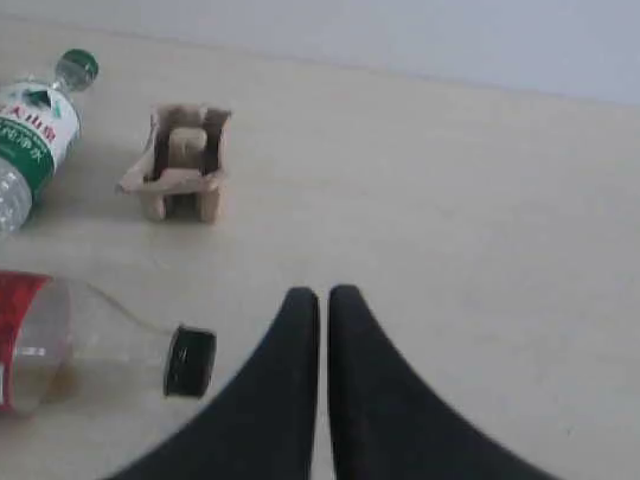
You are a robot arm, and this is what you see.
How far is the green-capped bottle at (18, 142) from my fingertips? [cm]
Answer: 33.0 cm.
